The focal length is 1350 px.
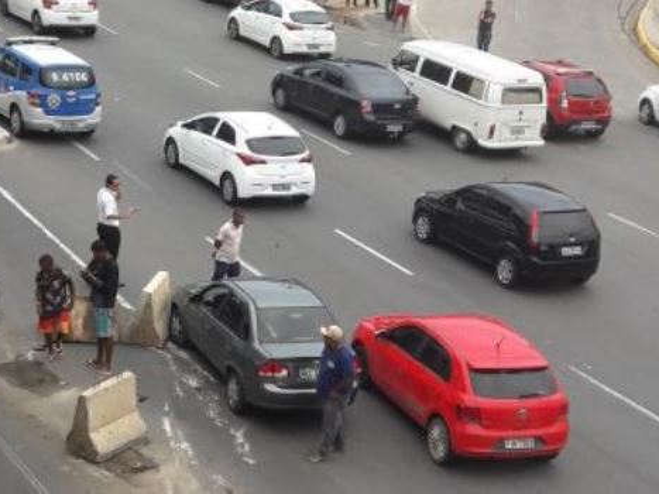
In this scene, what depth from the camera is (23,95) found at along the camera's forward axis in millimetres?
26668

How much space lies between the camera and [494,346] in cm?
1564

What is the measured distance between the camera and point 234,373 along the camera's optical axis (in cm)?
1607

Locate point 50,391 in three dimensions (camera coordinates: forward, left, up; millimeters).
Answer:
(16041, 3353, -1738)

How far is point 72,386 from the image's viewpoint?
1627 centimetres

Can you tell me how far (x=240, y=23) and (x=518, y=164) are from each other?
11545 mm

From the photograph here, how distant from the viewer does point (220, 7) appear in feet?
139

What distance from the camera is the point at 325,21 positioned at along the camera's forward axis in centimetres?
3671

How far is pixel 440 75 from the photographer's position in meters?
30.3

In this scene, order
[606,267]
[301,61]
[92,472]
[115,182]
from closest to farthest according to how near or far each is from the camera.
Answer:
[92,472] → [115,182] → [606,267] → [301,61]

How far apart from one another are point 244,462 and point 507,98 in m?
15.9

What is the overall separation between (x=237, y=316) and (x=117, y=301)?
135 inches

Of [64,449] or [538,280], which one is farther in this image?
[538,280]

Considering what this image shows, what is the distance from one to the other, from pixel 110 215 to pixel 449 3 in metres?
29.1

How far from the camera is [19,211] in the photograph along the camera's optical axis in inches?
886

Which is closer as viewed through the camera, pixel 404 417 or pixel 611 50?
pixel 404 417

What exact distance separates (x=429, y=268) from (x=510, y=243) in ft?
4.72

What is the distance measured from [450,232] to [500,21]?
22.7 m

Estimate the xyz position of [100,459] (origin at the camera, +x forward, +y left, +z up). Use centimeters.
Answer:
(1439, 246, -228)

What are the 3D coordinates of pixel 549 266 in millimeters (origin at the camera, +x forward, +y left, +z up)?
(21383, -3448, -299)

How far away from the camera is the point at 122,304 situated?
19177 mm

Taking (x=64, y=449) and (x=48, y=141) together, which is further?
(x=48, y=141)

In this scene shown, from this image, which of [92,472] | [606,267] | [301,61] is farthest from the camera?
[301,61]
